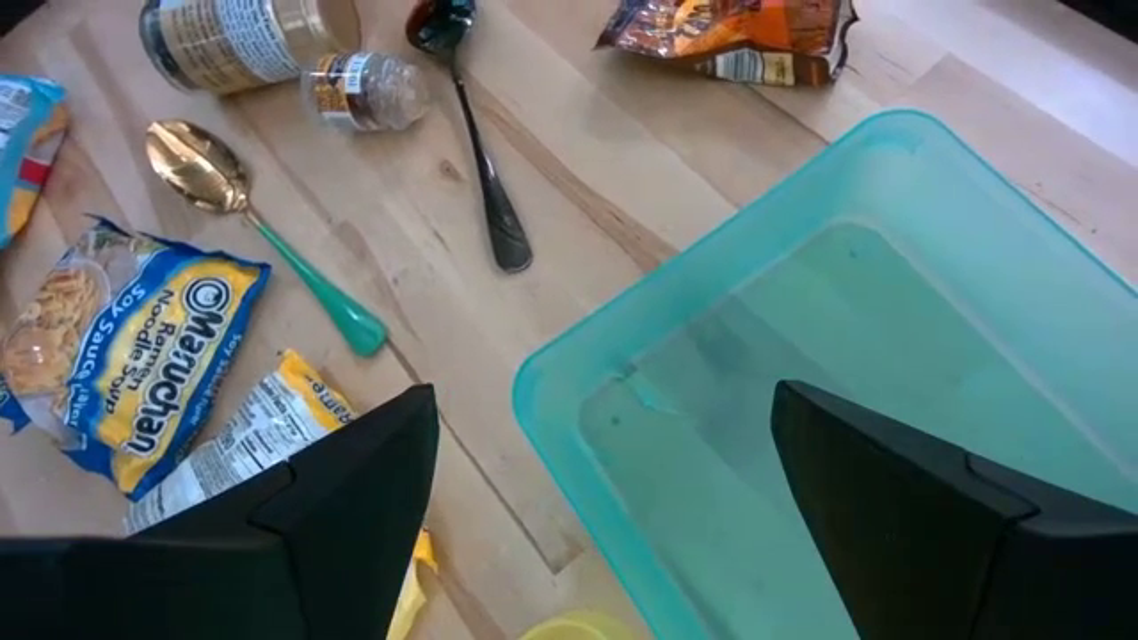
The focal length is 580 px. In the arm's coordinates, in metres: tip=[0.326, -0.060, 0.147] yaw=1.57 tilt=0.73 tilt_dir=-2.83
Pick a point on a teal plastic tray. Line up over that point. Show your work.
Teal plastic tray: at (854, 267)
Going straight down, the gripper lands at: (684, 469)
Gap right in the picture: about 0.081 m
Gap up in the picture: about 0.087 m
Picture right, in the arm's axes = (cos(yaw), sin(yaw)) = (cos(1.57), sin(1.57)) = (0.001, 1.000)
Picture up, in the arm's axes = (-sin(yaw), cos(yaw)) = (-1.000, 0.001)
Move = gap right * picture right + gap up * picture up = 0.081 * (0.001, 1.000) + 0.087 * (-1.000, 0.001) = (-0.087, 0.081) m
Goal = tip + move = (0.326, -0.060) + (-0.087, 0.081) = (0.239, 0.021) m
Length of the move = sqrt((-0.087)^2 + 0.081^2) = 0.119 m
Already lined up (within 0.02 m)? 0.119 >= 0.02, so no
